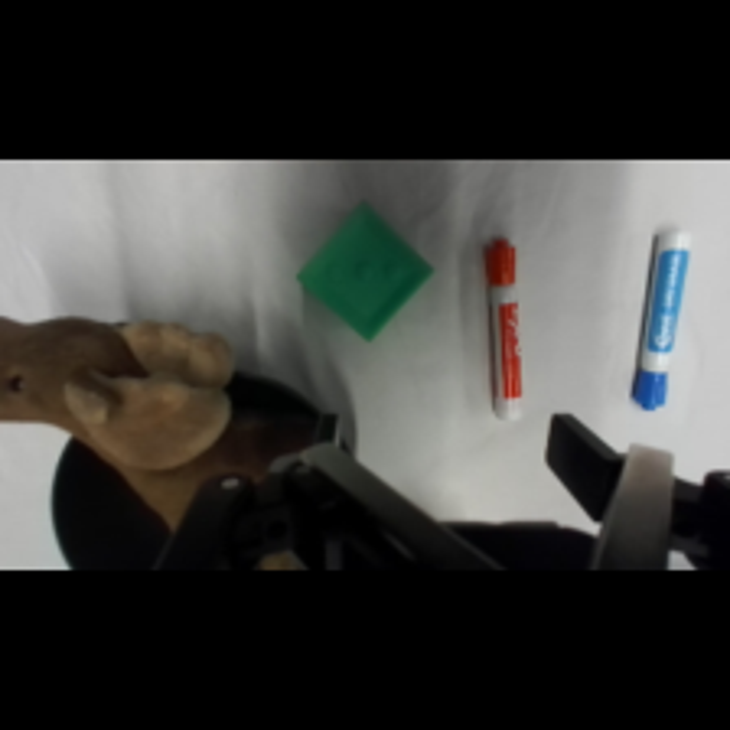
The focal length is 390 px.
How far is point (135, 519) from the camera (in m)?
0.26
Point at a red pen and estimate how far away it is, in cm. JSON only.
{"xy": [500, 259], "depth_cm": 26.5}
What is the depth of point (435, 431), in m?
0.30
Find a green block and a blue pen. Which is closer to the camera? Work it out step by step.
Green block: at (366, 272), depth ~ 21.8 cm
Blue pen: at (672, 249), depth ~ 27.6 cm
Compare the depths: 21.8 < 27.6
Answer: green block
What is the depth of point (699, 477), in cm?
32.7
